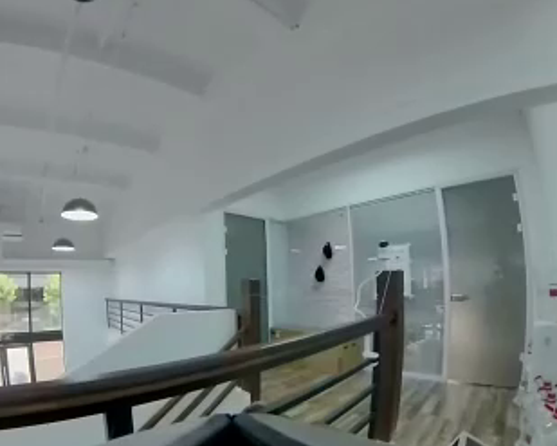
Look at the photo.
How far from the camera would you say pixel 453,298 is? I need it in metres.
3.192 metres.

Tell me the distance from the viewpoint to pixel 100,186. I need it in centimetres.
Roughly 517.3 centimetres from the viewpoint.

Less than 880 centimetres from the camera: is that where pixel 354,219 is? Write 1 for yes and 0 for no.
1

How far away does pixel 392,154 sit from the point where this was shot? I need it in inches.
Close to 147.6 inches.

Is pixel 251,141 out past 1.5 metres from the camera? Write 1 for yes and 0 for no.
1

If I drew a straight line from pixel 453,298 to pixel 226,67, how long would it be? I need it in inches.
Best guess: 158.1 inches.

